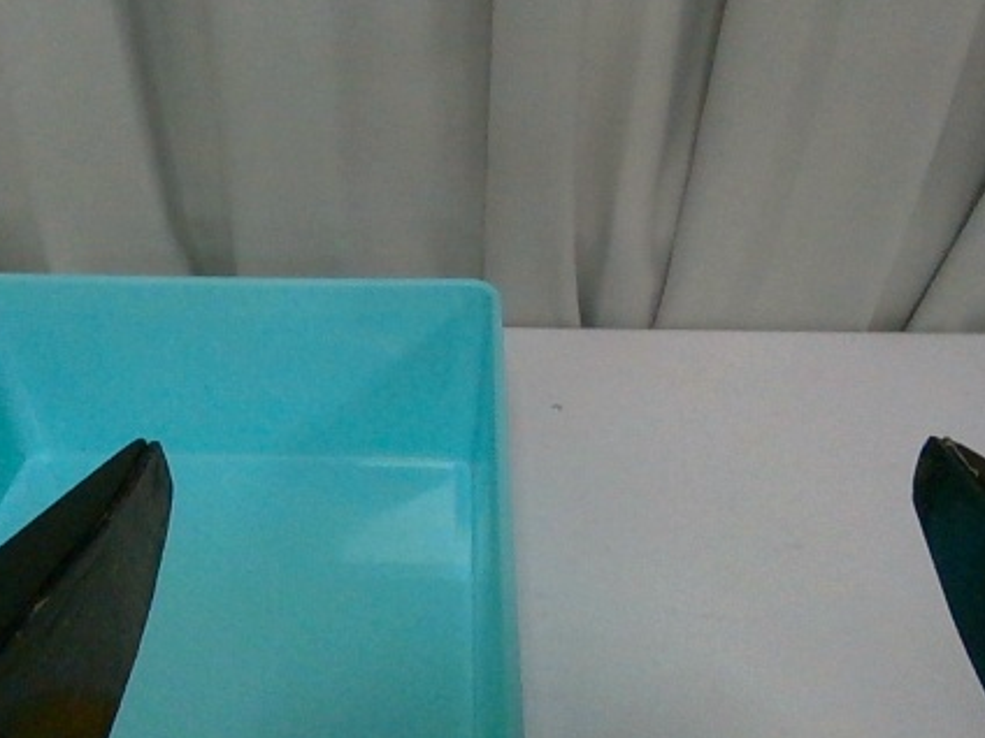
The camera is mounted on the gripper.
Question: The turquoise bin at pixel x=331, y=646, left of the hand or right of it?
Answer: left

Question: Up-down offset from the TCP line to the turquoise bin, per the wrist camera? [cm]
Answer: 25.0 centimetres down

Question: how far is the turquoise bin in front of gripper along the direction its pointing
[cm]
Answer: 16.2 centimetres

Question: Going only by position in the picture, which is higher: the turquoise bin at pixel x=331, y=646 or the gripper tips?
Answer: the gripper tips

